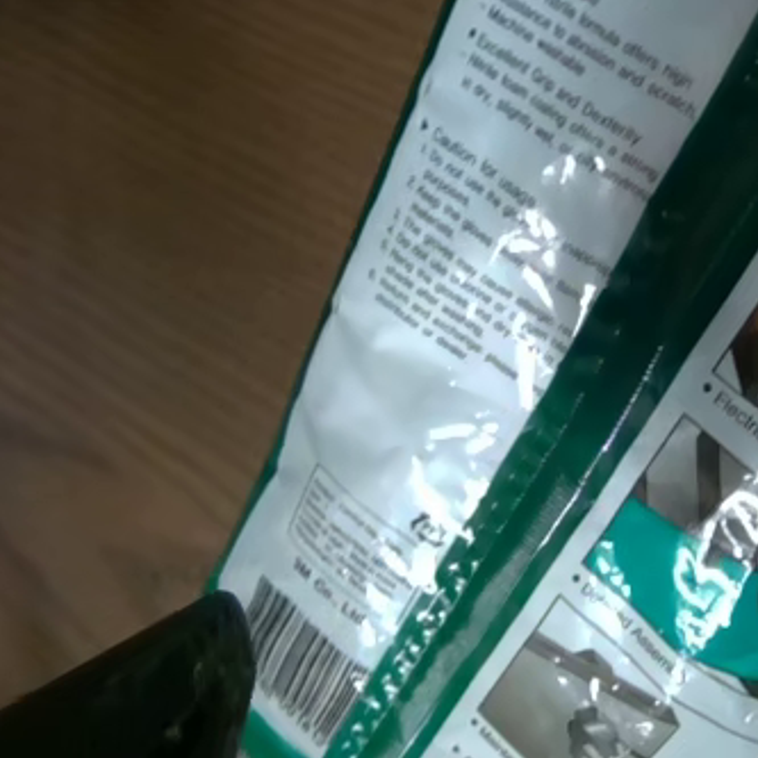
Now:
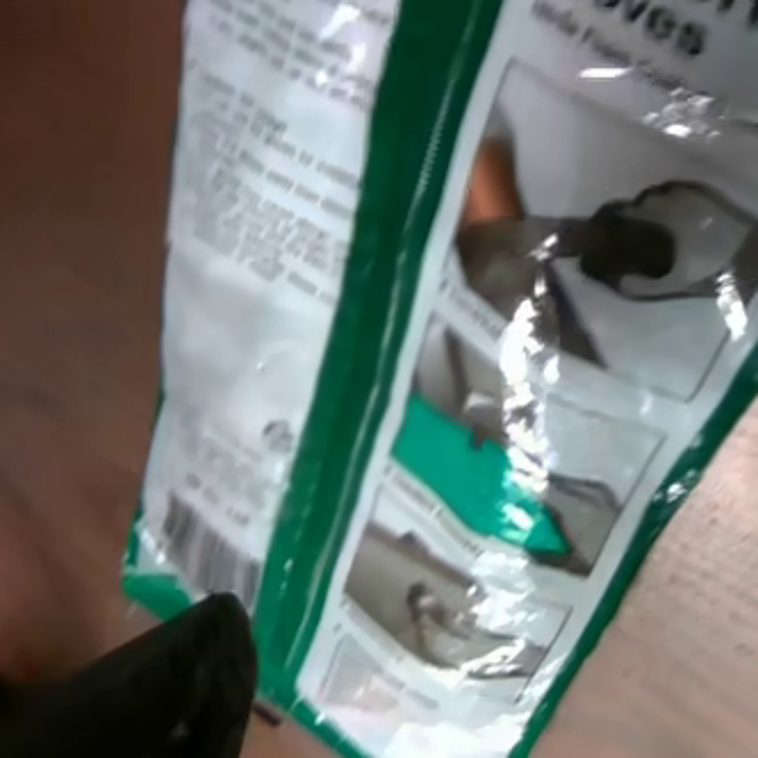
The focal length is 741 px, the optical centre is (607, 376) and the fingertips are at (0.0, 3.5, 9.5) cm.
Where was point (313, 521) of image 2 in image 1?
[453, 626]
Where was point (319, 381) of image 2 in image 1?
[501, 473]
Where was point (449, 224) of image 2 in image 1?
[733, 325]
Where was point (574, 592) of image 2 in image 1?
out of view
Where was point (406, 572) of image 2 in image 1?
[574, 695]
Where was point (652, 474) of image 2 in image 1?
out of view
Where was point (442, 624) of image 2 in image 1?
[608, 756]
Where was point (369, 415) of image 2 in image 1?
[565, 516]
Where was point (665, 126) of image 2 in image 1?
out of view
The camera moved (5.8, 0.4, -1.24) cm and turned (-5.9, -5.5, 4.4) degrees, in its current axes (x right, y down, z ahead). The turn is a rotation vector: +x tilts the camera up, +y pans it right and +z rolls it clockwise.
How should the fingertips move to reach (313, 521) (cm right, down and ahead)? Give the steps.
Match in image 1: (453, 626)
Lens distortion: small
Corrected for the turn = (453, 626) rotated by (5.9, 5.5, -4.4) degrees = (545, 549)
Disparity in x = 545 - 313 = 232 px
Pixels from centre = 545 - 607 = -62 px
Depth = (focal length * move right - pixels from centre * move ahead) / disparity = (741 * 5.8 - (-62) * (-1.24)) / 232 = (4297.8 - 76.88) / 232 = 4220.92 / 232 = 18.2 cm
Right of the camera = (x - centre x) * depth / focal length = (313 - 607) * 18.2 / 741 = -7.2 cm
Down from the camera = (y - centre y) * depth / focal length = (521 - 376) * 18.2 / 741 = 3.6 cm
Offset = (right, down, depth) - fingertips = (-7.2, 3.6, 18.2) - (0.0, 3.5, 9.5) = (-7.2, 0.1, 8.7) cm
Is that point where the fingertips would close? no
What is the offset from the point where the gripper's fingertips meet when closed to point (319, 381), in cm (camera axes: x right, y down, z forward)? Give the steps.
Match in image 1: (501, 473)
Lens distortion: small
Corrected for the turn = (501, 473) rotated by (5.9, 5.5, -4.4) degrees = (578, 401)
Disparity in x = 578 - 319 = 259 px
Pixels from centre = 578 - 607 = -29 px
Depth = (focal length * move right - pixels from centre * move ahead) / disparity = (741 * 5.8 - (-29) * (-1.24)) / 259 = (4297.8 - 35.96) / 259 = 4261.84 / 259 = 16.5 cm
Right of the camera = (x - centre x) * depth / focal length = (319 - 607) * 16.5 / 741 = -6.4 cm
Down from the camera = (y - centre y) * depth / focal length = (381 - 376) * 16.5 / 741 = 0.1 cm
Offset = (right, down, depth) - fingertips = (-6.4, 0.1, 16.5) - (0.0, 3.5, 9.5) = (-6.4, -3.4, 7.0) cm
Is that point where the fingertips would close? no
